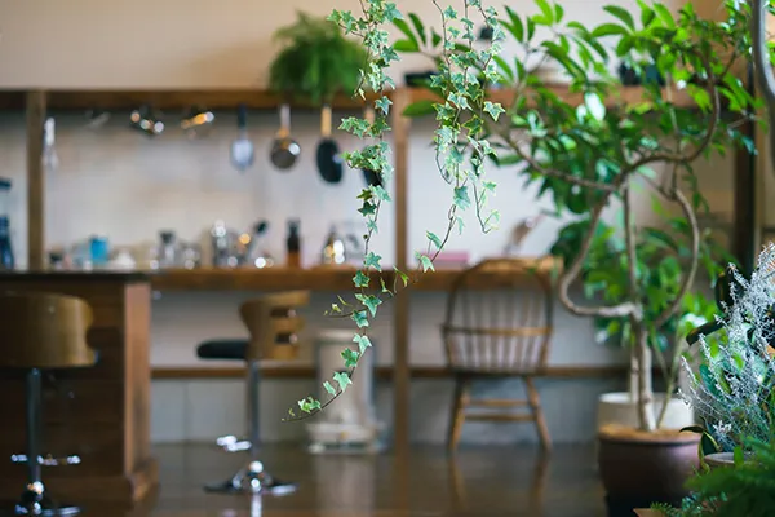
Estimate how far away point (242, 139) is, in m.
7.00
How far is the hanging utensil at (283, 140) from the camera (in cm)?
694.1
